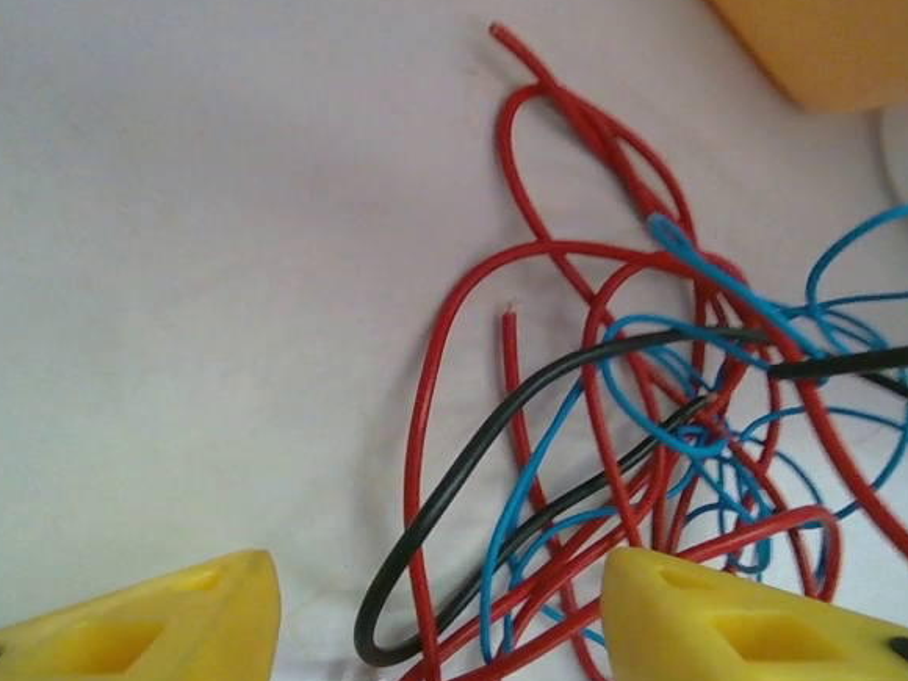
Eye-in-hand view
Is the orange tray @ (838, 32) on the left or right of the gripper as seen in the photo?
Right
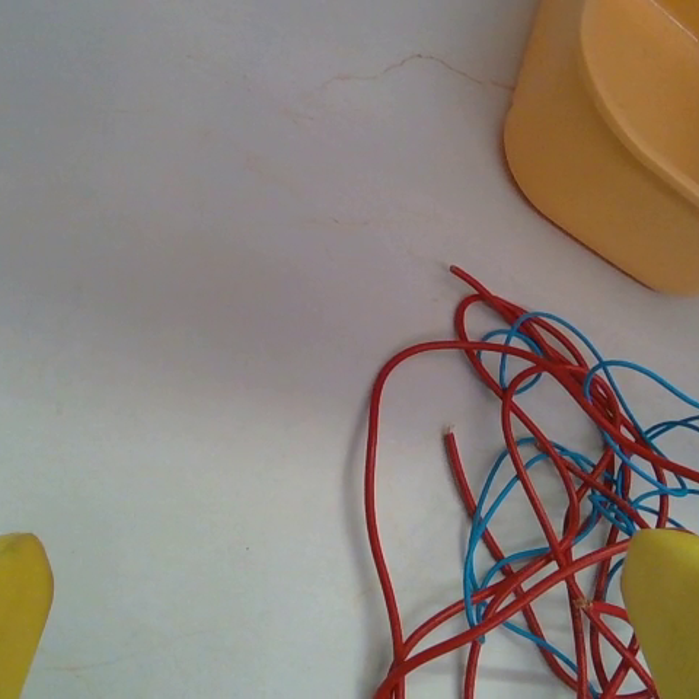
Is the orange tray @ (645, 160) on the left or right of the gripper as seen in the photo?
Right
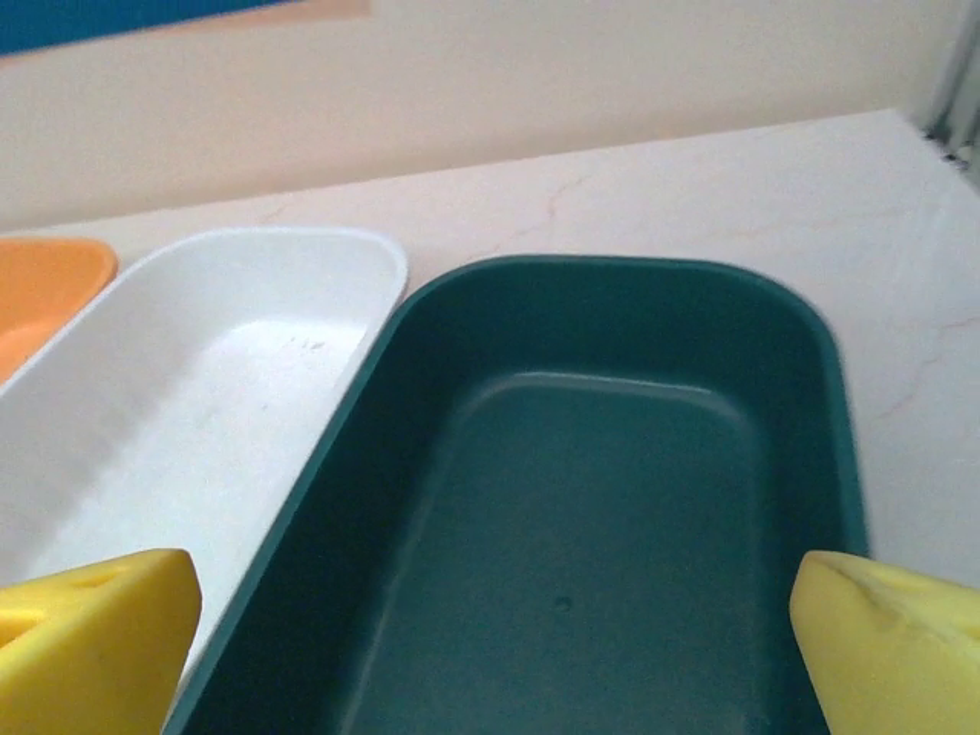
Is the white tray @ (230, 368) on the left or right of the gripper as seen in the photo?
Left
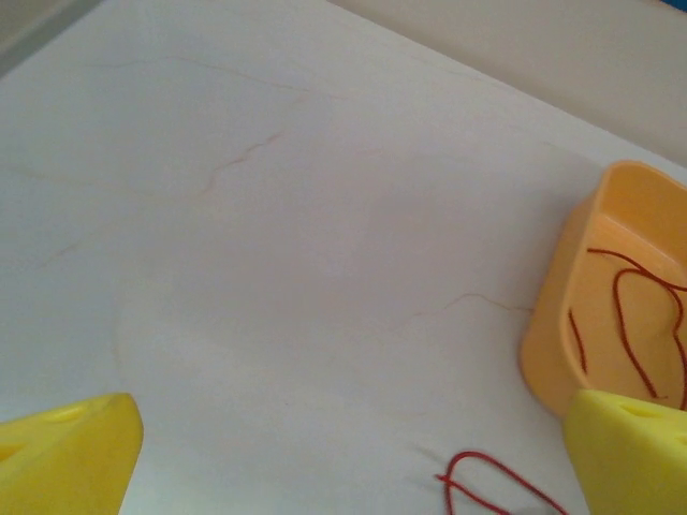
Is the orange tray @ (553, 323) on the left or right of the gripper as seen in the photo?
Right
